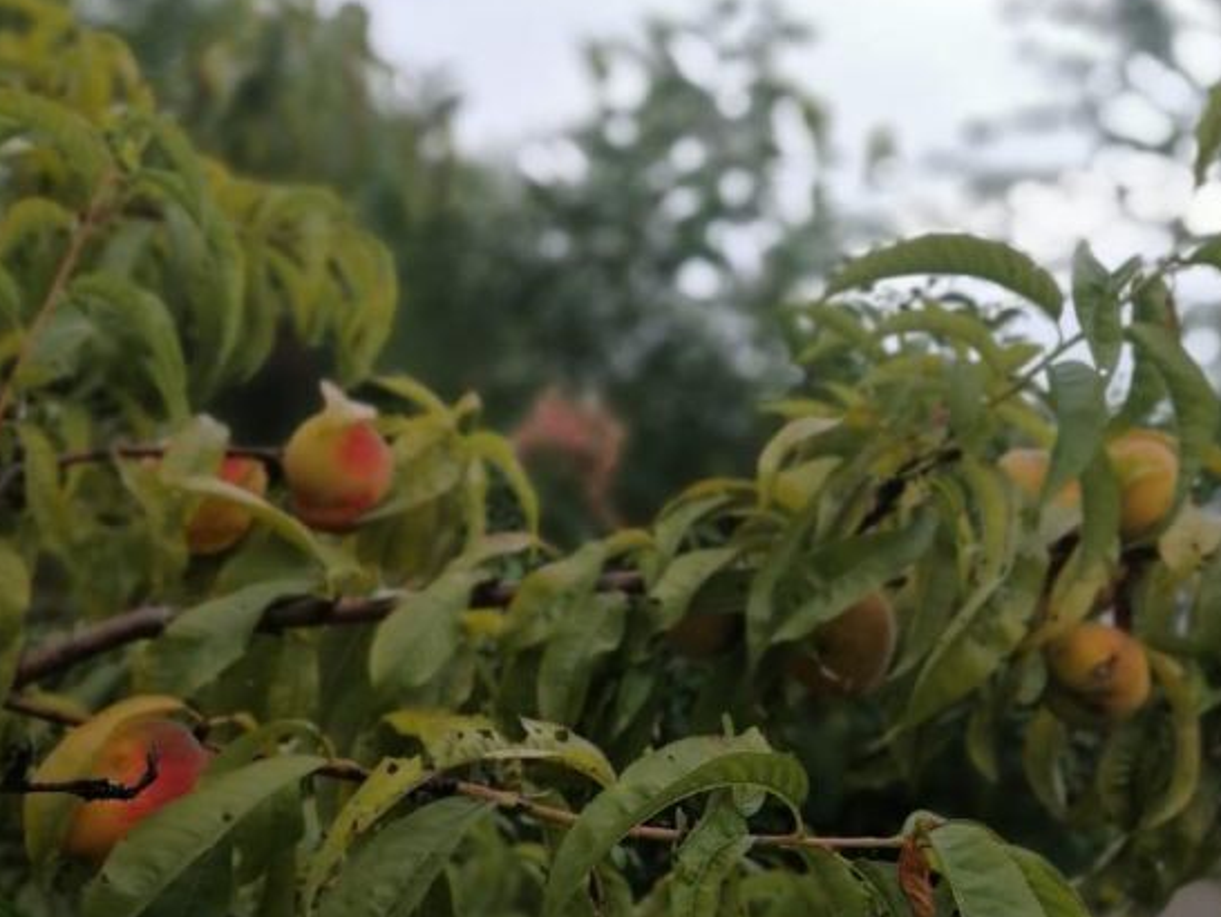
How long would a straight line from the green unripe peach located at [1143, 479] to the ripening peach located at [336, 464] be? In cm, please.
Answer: 36.3 cm
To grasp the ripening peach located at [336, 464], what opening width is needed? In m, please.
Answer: 0.049 m
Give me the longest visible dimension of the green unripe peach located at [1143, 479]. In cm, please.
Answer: 4.8 cm
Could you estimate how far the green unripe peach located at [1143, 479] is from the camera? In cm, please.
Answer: 133.7 cm
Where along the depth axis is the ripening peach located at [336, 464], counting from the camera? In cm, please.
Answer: 136.2 cm
